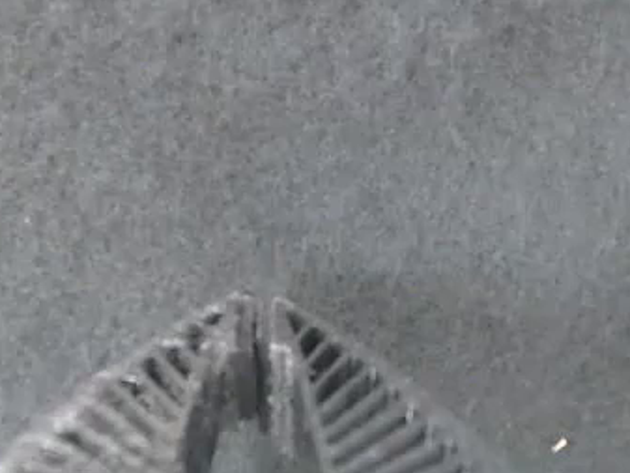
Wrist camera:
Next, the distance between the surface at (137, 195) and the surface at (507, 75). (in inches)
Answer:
Best guess: 2.7 in.
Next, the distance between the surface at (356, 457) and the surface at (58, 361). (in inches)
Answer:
Best guess: 2.5 in.
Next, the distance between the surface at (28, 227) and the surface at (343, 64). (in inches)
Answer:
Best guess: 2.5 in.
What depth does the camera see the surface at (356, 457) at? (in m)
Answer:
About 0.098 m.
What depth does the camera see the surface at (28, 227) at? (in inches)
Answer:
Roughly 5.9 in.
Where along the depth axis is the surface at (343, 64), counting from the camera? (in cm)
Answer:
It's about 15.0 cm away.
